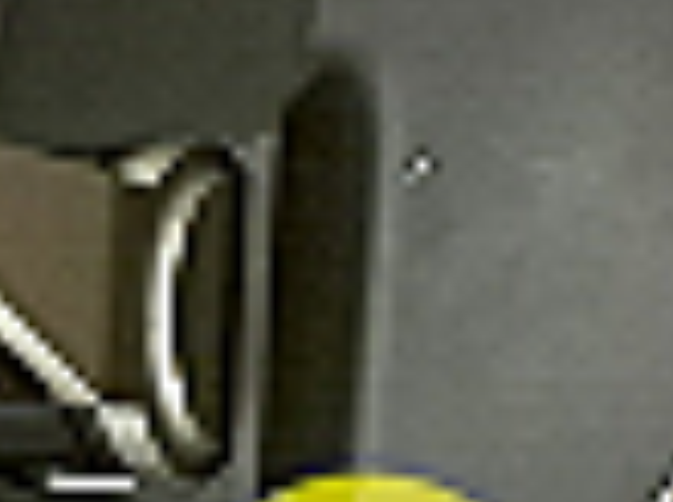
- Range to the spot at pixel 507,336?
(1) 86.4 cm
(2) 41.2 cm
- (2)
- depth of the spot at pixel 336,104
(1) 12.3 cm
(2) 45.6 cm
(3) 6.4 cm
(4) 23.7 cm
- (2)
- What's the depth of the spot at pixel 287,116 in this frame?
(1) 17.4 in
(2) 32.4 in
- (1)
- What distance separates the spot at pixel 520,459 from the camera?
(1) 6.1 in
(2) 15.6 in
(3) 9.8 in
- (2)
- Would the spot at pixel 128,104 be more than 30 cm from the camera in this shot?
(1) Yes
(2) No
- (1)
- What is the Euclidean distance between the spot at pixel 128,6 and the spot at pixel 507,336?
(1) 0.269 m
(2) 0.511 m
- (1)
